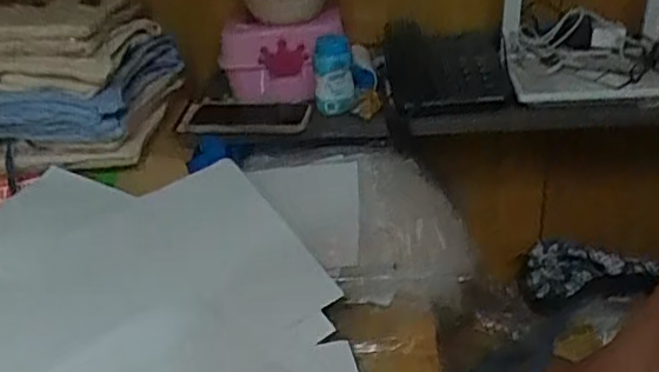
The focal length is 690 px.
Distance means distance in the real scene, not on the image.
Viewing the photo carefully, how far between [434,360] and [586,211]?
0.669 metres

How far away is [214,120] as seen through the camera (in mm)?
931

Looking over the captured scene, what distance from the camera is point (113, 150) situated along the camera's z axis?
0.817 meters

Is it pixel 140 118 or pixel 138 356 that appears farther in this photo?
pixel 140 118

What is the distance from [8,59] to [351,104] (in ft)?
1.387

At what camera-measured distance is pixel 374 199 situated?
0.807 metres

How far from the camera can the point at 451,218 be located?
78.8 centimetres

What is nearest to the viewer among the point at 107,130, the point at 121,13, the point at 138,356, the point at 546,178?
the point at 138,356

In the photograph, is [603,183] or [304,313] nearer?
[304,313]

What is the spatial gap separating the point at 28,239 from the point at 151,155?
0.196m

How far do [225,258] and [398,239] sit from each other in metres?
0.183

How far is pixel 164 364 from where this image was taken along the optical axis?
59.4 centimetres

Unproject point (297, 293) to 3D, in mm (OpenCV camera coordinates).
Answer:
(-31, 102, 651)

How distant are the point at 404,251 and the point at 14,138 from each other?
47.9cm

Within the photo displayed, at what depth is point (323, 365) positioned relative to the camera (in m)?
0.598

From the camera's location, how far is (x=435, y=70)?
92.7cm

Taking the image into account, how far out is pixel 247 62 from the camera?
0.945 m

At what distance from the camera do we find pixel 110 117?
0.786 meters

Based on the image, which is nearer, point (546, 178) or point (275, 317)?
point (275, 317)

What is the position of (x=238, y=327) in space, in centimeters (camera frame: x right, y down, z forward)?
(-8.2, 12.8, 61.9)

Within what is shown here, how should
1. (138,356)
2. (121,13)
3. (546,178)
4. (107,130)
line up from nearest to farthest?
1. (138,356)
2. (107,130)
3. (121,13)
4. (546,178)

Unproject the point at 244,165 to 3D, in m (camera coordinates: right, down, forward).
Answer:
(-0.110, -0.026, 0.884)

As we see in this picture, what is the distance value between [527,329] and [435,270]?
0.910 ft
